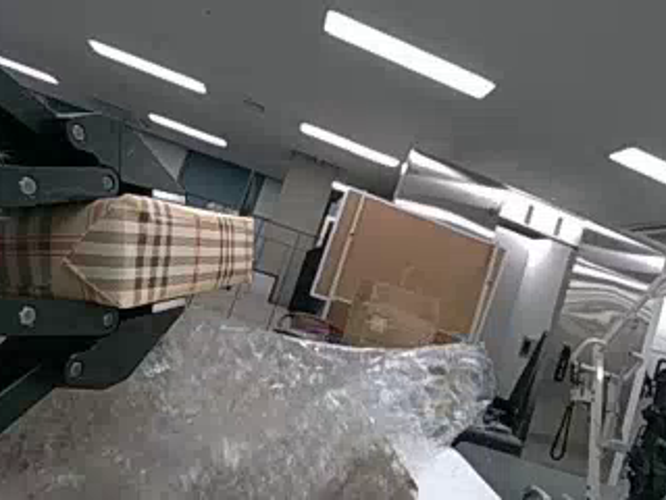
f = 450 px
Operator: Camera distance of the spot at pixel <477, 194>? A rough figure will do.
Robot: 456 centimetres
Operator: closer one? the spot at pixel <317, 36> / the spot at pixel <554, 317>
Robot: The spot at pixel <317, 36>
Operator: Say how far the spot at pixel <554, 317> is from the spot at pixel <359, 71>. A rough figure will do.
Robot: 299 centimetres
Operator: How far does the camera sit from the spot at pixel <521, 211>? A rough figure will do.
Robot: 429 centimetres
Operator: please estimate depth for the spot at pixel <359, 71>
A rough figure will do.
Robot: 370 centimetres
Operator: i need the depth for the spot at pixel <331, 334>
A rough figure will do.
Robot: 331 centimetres
